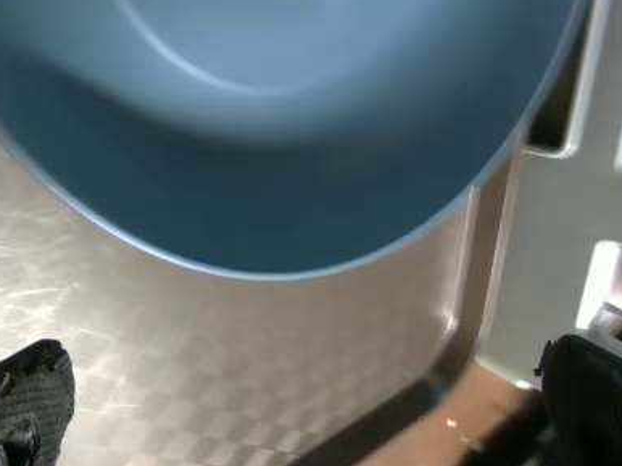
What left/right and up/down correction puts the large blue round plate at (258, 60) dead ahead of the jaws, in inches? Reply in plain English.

Aiming the tool tip at the large blue round plate without moving forward requires 0.5 inches to the left and 1.3 inches up.

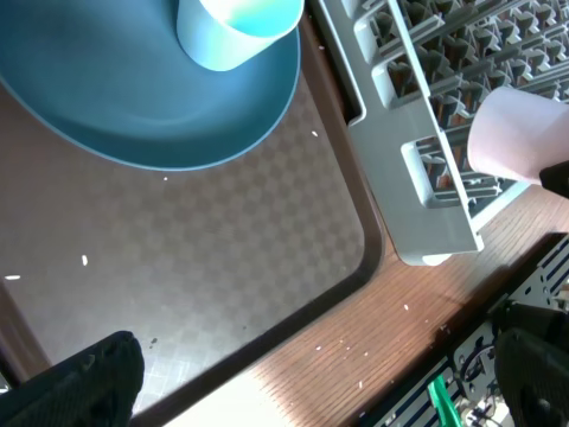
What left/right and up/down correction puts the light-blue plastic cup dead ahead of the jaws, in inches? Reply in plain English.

Aiming the tool tip at the light-blue plastic cup without moving forward requires 2.1 inches to the left and 2.8 inches up.

